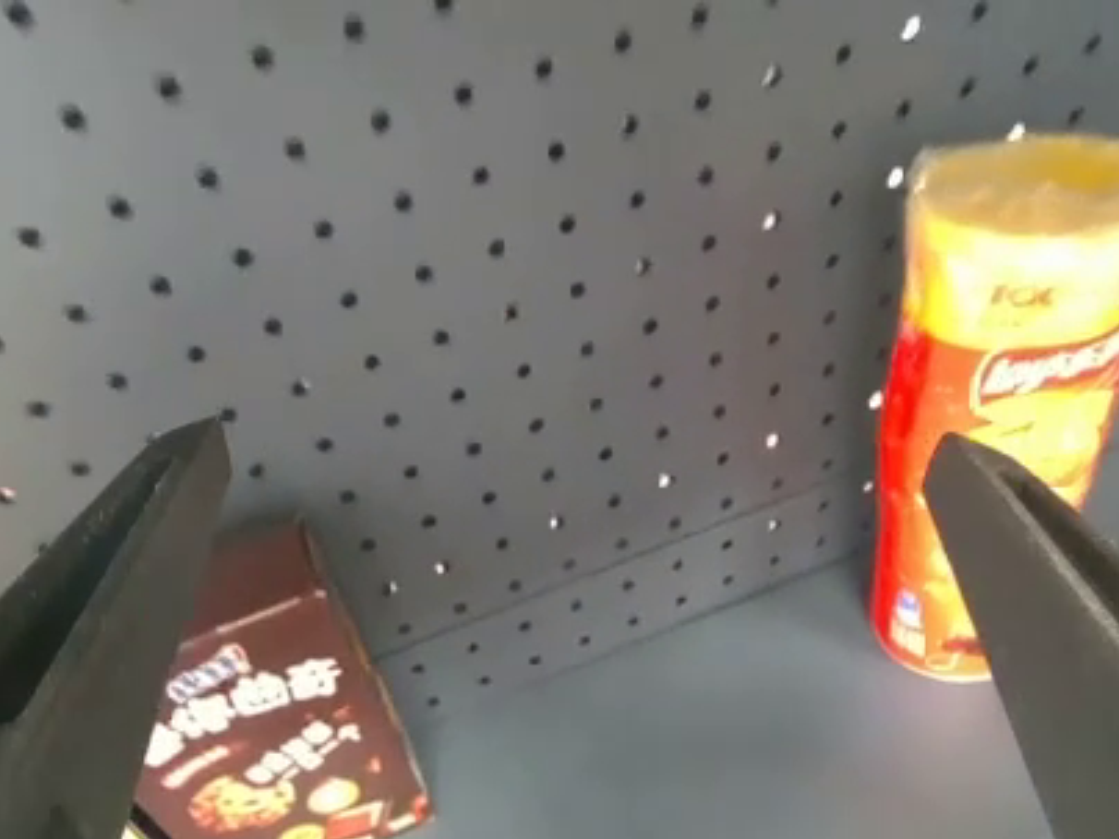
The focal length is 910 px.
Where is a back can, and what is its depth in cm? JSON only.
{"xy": [1004, 416], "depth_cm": 29.8}
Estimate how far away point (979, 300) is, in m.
0.269
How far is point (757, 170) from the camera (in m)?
0.300
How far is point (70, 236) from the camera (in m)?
0.244
